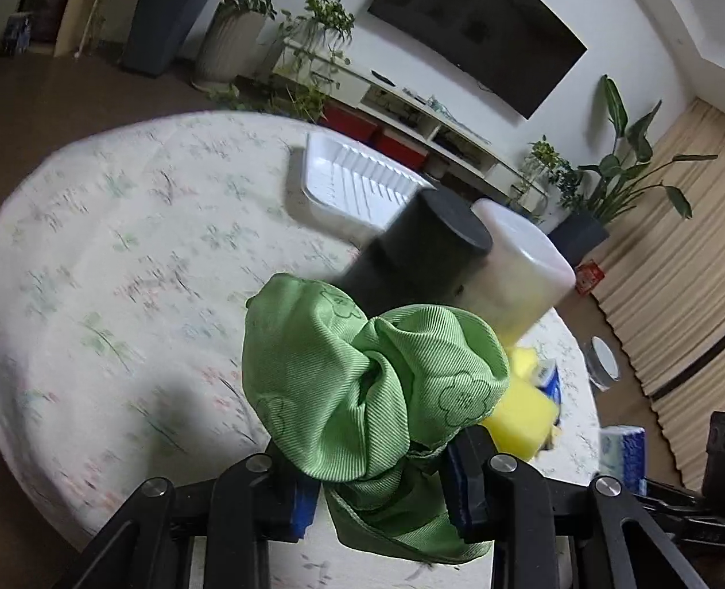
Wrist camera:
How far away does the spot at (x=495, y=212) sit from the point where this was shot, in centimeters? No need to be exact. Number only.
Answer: 26
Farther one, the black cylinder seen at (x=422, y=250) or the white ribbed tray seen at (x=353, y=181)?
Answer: white ribbed tray
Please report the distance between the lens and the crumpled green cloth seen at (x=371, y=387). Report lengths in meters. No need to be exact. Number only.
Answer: 0.08
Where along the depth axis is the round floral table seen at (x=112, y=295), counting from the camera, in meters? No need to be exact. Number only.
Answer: 0.17
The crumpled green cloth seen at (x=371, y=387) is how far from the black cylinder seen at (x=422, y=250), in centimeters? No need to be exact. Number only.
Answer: 16
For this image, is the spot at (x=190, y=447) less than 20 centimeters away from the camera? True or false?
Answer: True
